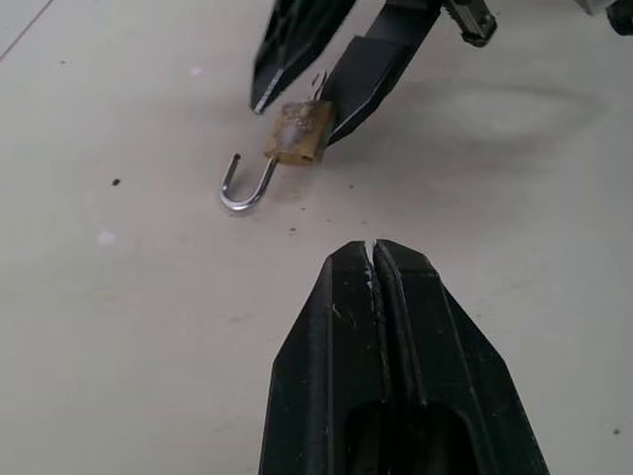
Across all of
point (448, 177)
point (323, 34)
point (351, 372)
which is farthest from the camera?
point (448, 177)

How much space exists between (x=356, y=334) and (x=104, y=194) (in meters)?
0.147

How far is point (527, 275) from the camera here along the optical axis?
158 mm

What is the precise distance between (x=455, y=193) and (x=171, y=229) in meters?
0.105

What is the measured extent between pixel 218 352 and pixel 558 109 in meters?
0.167

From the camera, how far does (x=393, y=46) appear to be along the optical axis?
0.165 meters

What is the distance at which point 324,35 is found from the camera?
154 mm

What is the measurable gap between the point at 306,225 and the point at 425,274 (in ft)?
0.324

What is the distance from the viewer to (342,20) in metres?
0.157

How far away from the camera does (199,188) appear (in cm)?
18.3

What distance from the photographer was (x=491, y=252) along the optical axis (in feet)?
0.537

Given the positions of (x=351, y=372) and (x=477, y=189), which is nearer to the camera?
(x=351, y=372)

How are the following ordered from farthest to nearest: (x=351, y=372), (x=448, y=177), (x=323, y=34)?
1. (x=448, y=177)
2. (x=323, y=34)
3. (x=351, y=372)

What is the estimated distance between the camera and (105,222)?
0.177 metres

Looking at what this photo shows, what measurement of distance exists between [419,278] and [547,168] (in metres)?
0.133

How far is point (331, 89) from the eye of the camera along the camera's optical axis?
6.94 inches

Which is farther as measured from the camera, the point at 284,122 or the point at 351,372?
the point at 284,122

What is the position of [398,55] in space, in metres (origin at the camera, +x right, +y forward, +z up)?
(0.028, 0.163, 0.063)

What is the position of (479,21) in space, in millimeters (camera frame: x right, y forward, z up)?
(58, 167, 78)

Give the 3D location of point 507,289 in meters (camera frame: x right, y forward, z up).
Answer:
(0.062, 0.156, -0.017)

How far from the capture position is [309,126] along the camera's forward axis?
0.168 m

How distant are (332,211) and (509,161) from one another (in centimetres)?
7.2
